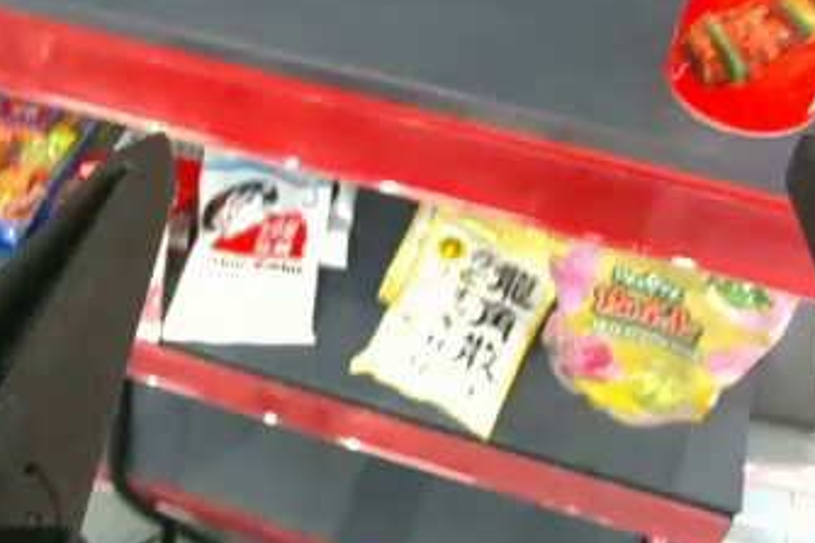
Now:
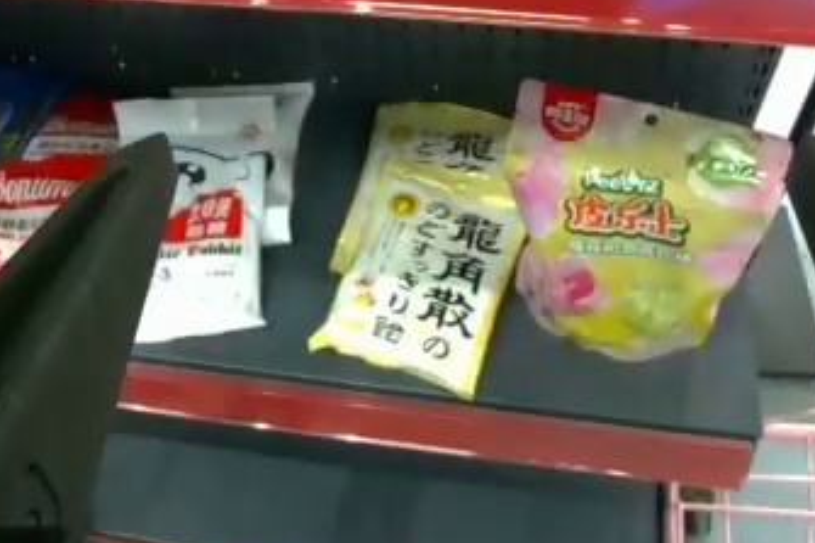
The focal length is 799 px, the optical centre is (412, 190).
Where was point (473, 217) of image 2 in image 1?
[512, 269]
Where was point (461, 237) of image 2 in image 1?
[498, 287]
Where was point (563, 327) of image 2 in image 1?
[578, 387]
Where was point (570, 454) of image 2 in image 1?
[567, 498]
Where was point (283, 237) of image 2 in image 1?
[340, 263]
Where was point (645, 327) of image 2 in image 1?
[650, 403]
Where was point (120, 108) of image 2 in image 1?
hidden
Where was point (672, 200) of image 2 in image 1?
[690, 308]
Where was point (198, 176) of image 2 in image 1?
[270, 196]
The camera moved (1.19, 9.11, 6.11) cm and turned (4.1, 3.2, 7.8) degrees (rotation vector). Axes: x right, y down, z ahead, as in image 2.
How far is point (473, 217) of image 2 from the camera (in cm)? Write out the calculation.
In image 1: (512, 269)
Lens distortion: small
With the camera's turn undone = (512, 269) rotated by (-4.1, -3.2, -7.8) degrees = (481, 315)
Disparity in y = 315 - 217 = 98 px
Pixels from centre = 315 - 190 = 125 px
Depth = (focal length * move down - pixels from centre * move ahead) / disparity = (799 * 9.11 - 125 * 6.11) / 98 = (7278.89 - 763.75) / 98 = 6515.14 / 98 = 66.5 cm
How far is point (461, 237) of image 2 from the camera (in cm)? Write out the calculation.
In image 1: (498, 287)
Lens distortion: small
With the camera's turn undone = (498, 287) rotated by (-4.1, -3.2, -7.8) degrees = (470, 335)
Disparity in y = 335 - 237 = 98 px
Pixels from centre = 335 - 190 = 145 px
Depth = (focal length * move down - pixels from centre * move ahead) / disparity = (799 * 9.11 - 145 * 6.11) / 98 = (7278.89 - 885.95) / 98 = 6392.94 / 98 = 65.2 cm
